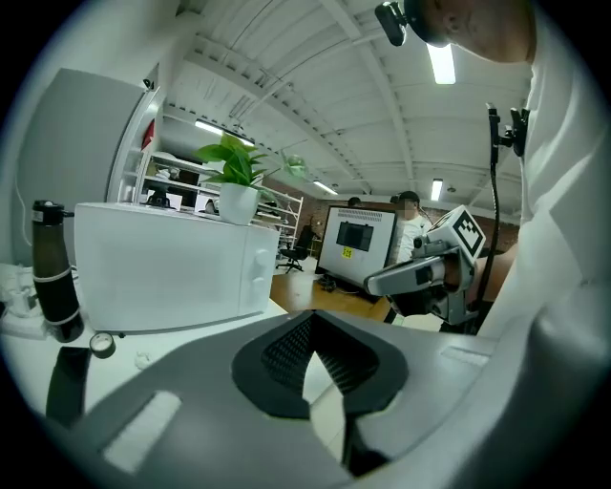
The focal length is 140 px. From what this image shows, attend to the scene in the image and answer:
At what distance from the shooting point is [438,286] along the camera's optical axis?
0.166m

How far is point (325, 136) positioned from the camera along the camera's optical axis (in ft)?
8.250

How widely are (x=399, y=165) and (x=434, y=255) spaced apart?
369.9 centimetres

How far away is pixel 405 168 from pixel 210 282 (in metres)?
4.039

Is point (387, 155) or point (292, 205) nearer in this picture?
point (387, 155)

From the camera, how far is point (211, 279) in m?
0.277

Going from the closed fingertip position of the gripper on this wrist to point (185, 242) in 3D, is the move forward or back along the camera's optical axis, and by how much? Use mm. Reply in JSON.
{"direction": "forward", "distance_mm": 118}

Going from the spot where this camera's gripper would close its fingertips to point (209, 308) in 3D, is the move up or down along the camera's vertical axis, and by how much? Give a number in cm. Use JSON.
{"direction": "down", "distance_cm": 10.0}

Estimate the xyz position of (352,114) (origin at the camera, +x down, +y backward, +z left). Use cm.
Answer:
(-204.6, -176.5, -70.4)

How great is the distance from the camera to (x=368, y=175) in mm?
3707

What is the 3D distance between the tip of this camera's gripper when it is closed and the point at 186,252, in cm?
27.5

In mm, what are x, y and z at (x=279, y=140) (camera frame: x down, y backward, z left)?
(-2397, -2910, 672)

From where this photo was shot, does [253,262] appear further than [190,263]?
Yes

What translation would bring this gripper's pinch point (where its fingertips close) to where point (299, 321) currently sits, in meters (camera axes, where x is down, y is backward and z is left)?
(0.000, 0.018, 0.014)

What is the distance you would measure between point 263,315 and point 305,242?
302.8cm

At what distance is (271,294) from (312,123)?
9.606 ft

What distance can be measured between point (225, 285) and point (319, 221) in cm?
443.8

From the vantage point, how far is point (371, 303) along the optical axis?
27.38 inches

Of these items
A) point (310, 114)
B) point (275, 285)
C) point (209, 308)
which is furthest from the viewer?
point (310, 114)

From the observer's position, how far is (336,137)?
2.473 meters

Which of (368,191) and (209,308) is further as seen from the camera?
(368,191)

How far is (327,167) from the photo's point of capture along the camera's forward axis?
3846 mm

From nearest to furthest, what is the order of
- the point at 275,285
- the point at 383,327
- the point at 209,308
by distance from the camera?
the point at 383,327 < the point at 209,308 < the point at 275,285

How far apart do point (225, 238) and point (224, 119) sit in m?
3.494

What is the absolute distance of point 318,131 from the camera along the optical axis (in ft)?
7.867

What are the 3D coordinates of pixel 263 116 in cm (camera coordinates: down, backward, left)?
(-236.2, -211.2, 82.1)

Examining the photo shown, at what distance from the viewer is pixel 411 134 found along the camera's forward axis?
174.2 centimetres
